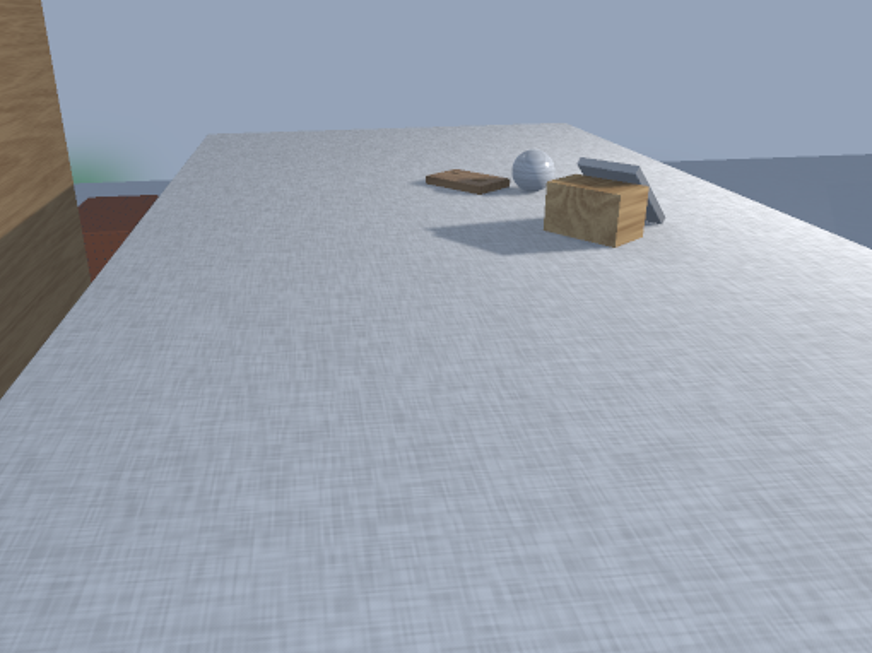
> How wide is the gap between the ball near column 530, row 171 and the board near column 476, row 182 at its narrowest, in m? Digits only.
0.01
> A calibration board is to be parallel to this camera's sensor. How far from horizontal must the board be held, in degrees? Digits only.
66
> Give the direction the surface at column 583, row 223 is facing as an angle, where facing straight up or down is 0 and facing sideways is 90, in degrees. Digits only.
90
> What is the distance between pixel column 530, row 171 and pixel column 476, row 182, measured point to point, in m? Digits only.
0.06
